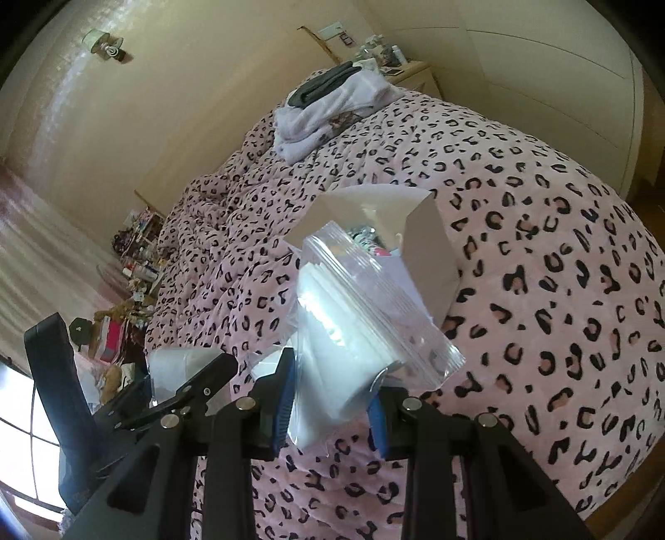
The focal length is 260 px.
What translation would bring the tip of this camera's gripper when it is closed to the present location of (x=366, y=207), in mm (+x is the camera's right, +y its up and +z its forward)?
(55, 151, 222)

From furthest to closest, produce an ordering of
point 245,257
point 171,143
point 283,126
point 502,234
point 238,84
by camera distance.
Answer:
point 171,143 > point 238,84 > point 283,126 > point 245,257 > point 502,234

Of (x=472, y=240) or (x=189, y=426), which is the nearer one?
(x=189, y=426)

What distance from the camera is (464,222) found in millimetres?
390

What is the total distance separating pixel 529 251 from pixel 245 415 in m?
0.421

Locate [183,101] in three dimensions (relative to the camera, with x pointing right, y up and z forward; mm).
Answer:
(-917, 1186, 1112)

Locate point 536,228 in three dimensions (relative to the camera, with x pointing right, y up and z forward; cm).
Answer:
(33.9, 9.5, 30.3)

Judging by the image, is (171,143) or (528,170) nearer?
(528,170)

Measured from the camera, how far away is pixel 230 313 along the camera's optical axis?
26.65 inches

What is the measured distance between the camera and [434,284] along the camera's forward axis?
30.2cm

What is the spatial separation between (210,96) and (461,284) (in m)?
1.723

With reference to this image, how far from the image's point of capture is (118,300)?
4.838ft

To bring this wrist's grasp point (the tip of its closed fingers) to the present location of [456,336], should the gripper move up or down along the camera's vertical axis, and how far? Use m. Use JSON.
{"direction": "down", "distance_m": 0.035}

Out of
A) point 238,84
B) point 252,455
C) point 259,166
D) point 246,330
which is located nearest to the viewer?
point 252,455

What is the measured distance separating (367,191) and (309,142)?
65.3cm

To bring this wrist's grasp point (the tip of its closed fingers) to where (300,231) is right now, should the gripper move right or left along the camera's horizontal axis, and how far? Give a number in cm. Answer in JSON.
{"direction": "left", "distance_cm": 4.2}

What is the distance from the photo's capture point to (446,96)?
3.796 ft

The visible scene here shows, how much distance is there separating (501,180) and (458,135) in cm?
20.8

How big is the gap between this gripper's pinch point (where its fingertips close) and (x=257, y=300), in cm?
50.4

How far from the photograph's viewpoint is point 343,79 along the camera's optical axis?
711 mm

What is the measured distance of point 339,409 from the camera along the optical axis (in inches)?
4.02

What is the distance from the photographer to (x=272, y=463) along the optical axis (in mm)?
415

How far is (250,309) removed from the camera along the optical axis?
1.974 feet

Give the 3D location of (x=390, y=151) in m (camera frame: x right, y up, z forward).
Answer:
(0.170, 0.362, 0.600)

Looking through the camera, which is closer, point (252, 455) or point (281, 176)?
point (252, 455)

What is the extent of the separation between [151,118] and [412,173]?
1.692m

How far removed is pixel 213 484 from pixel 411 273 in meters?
0.247
